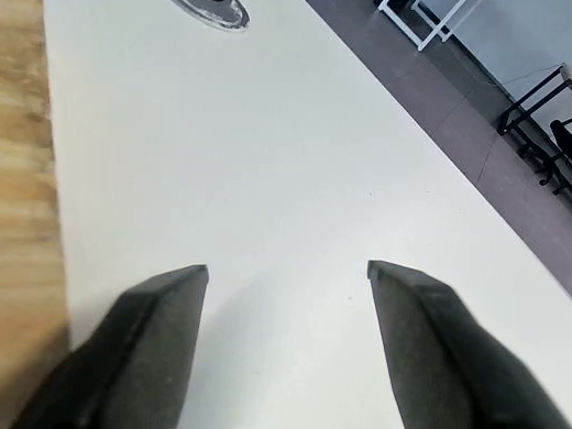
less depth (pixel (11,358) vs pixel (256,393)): Pixel (11,358)
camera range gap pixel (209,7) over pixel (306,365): 5 inches
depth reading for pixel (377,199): 9 inches
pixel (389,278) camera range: 3 inches
